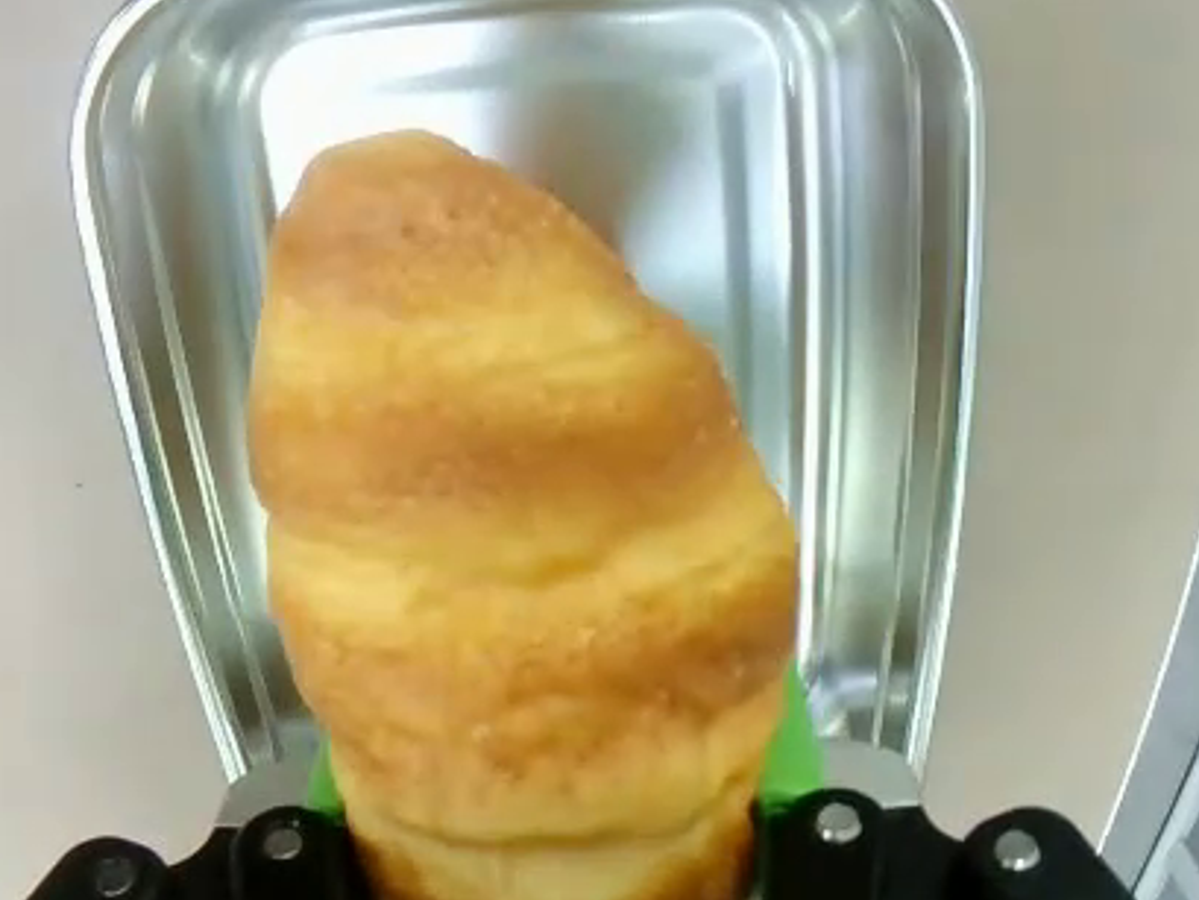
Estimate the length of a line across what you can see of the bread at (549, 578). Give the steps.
True size ≈ 5.2 cm
Endpoints: (293, 671), (776, 497)
Size in pixels = √((776 - 293)² + (671 - 497)²) = 513 px
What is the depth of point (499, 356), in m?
0.095
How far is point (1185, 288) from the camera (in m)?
0.201
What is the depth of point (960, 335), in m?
0.145
